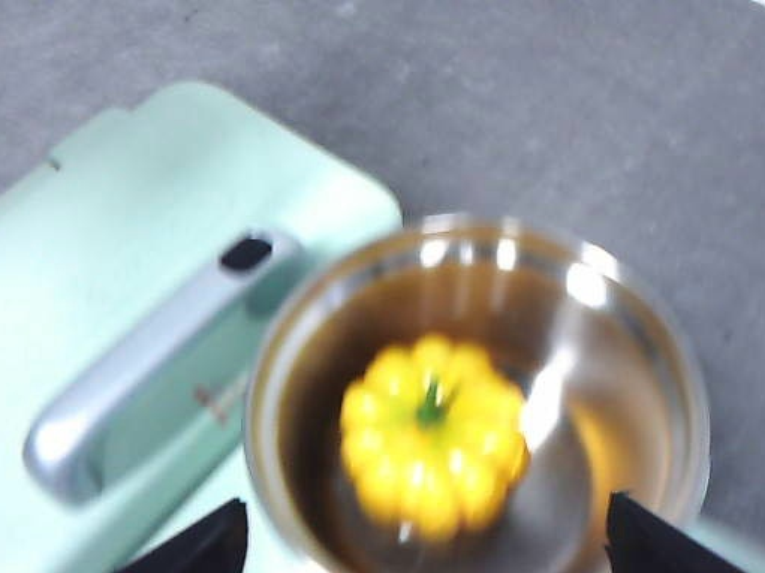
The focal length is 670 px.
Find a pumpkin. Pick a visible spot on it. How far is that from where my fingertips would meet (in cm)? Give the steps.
Where the fingertips would meet: at (430, 519), depth ≈ 12.3 cm
Pumpkin: at (431, 434), depth ≈ 26.2 cm
Forward = object depth − fingertip depth = 26.2 − 12.3 = 13.9 cm
Right of the fingertips ≈ 0.2 cm
Down from the fingertips ≈ 0.1 cm
Distance = √(forward² + right² + down²) = √(13.9² + 0.2² + 0.1²) = 13.9 cm
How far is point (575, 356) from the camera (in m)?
0.270
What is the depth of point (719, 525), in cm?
35.0
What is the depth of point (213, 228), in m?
0.325
